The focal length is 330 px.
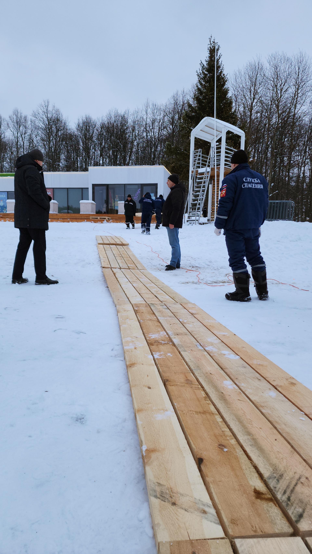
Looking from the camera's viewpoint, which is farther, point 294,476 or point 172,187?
point 172,187

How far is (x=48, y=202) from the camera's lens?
407 cm

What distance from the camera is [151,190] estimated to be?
22859 mm

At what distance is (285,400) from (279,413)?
14cm

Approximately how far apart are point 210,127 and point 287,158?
1292cm

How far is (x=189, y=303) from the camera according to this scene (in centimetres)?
352

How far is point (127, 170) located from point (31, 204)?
19.9 m

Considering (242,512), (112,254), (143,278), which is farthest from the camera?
(112,254)

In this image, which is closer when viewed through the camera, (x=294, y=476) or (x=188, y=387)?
(x=294, y=476)

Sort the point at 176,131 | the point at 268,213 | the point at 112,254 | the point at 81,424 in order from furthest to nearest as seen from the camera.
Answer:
the point at 176,131 > the point at 268,213 > the point at 112,254 > the point at 81,424

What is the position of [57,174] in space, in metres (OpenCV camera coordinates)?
(-7.21, -7.55, 24.42)

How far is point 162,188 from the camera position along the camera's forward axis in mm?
22578

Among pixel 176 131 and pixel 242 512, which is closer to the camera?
pixel 242 512

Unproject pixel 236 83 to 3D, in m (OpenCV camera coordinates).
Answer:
(6.18, -14.77, 25.38)

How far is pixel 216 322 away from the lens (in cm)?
282

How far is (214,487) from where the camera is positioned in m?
1.00

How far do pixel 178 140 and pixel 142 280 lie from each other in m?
29.7

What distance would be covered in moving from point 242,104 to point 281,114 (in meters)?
3.44

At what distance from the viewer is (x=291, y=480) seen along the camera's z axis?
1034 millimetres

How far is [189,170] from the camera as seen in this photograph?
2291 cm

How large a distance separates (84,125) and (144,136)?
22.9 feet

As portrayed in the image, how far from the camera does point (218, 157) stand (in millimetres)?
17250

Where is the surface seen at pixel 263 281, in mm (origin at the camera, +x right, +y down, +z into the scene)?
(1230, 54, 3807)
